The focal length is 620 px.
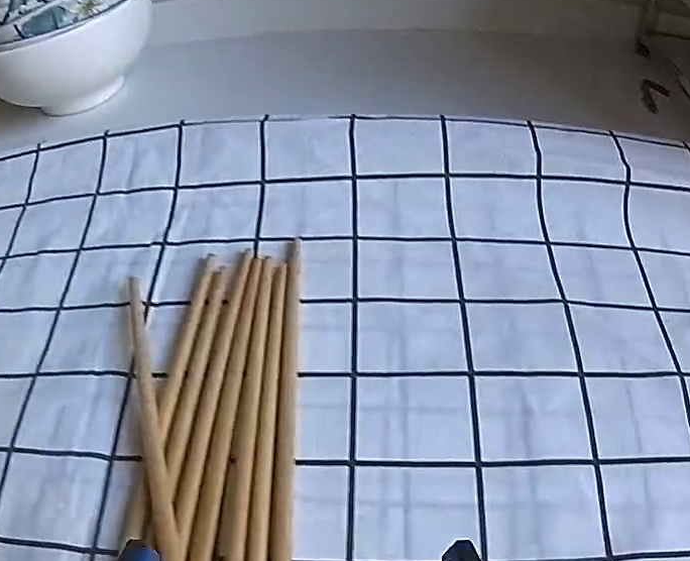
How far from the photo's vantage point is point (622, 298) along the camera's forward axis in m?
0.27

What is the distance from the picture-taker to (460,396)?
0.24 m

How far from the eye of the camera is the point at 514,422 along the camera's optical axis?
0.23m

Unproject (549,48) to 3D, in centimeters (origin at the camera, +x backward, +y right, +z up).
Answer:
(-44.9, 16.0, 18.8)

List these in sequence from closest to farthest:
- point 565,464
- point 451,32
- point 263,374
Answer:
point 565,464
point 263,374
point 451,32

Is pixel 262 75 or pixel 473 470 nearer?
pixel 473 470

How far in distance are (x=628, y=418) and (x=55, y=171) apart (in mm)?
327

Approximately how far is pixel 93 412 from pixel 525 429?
0.17 metres

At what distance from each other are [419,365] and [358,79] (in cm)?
24.0

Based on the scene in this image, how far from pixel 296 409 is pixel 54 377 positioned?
110mm

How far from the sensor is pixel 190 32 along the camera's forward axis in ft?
1.53

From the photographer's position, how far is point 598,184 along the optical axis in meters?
0.30

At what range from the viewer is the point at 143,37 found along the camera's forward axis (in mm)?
392

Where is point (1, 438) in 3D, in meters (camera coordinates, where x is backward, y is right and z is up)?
(-0.229, -0.146, -0.062)

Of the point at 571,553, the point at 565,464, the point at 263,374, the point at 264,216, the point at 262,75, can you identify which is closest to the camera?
the point at 571,553

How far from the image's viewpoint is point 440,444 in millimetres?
224

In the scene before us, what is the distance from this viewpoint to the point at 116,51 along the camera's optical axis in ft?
1.22

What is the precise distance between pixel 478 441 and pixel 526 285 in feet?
0.28

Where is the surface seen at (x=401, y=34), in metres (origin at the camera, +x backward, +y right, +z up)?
(-0.462, 0.046, 0.195)

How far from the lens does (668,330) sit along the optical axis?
0.846ft

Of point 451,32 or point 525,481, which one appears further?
point 451,32

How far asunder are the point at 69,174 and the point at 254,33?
0.21 m

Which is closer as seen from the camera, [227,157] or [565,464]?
[565,464]
